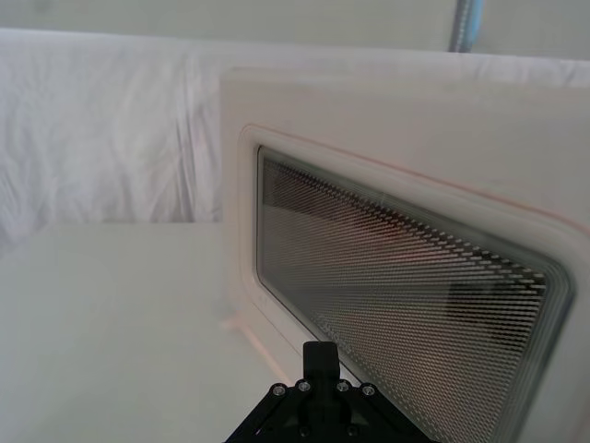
how far the point at (501, 28) from the point at (222, 320)
Measure in cm.

97.0 cm

What's the 3D distance the point at (133, 146) to the point at (182, 279) in cm?

30.8 cm

What's farther from the viewpoint: the point at (206, 382) or the point at (182, 279)?

the point at (182, 279)

Along the viewing direction, how far away is the point at (133, 146) in cm?

64.4 cm

